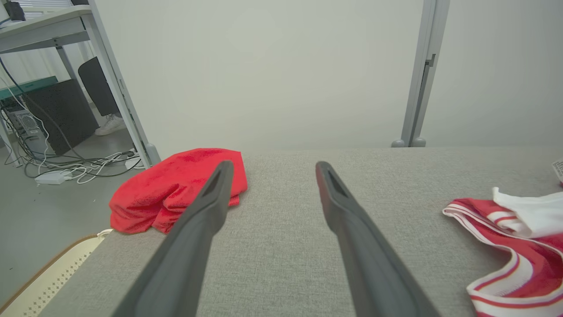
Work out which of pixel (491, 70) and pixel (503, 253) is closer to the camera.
Pixel (503, 253)
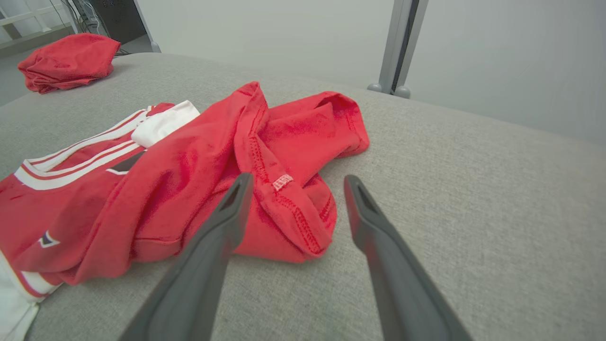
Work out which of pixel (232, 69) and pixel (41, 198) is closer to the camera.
Pixel (41, 198)
